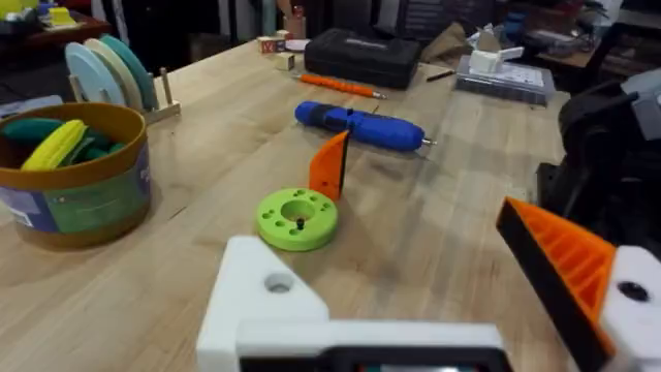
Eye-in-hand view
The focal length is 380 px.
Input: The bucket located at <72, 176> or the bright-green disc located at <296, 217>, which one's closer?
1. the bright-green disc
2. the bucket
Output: 2. the bucket
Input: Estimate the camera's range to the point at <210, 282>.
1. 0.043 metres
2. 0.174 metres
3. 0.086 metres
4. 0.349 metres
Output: 4. 0.349 metres
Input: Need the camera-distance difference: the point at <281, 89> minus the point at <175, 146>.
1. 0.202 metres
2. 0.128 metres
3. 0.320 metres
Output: 1. 0.202 metres
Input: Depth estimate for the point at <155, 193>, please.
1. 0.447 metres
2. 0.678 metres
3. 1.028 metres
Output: 1. 0.447 metres
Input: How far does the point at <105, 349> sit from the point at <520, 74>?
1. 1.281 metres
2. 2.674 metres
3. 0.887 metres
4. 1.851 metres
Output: 3. 0.887 metres
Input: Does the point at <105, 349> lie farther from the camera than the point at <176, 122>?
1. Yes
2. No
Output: 2. No
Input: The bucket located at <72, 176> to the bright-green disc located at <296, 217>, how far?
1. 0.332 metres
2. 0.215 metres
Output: 2. 0.215 metres
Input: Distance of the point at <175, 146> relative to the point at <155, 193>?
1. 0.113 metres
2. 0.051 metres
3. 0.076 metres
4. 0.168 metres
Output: 1. 0.113 metres
